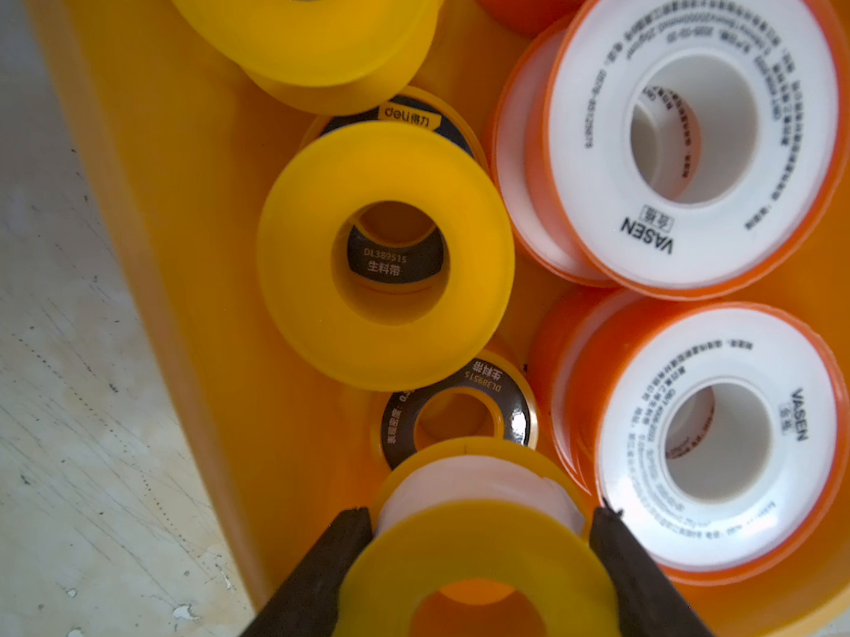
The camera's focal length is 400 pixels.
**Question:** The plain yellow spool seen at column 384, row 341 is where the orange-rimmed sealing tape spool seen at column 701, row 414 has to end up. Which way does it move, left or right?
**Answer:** left

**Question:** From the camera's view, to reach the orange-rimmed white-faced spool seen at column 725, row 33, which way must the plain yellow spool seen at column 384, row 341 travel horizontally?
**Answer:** right

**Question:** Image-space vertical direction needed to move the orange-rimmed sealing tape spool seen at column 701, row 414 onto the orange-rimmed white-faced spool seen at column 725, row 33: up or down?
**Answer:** up

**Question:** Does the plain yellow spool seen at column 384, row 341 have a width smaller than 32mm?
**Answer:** nope

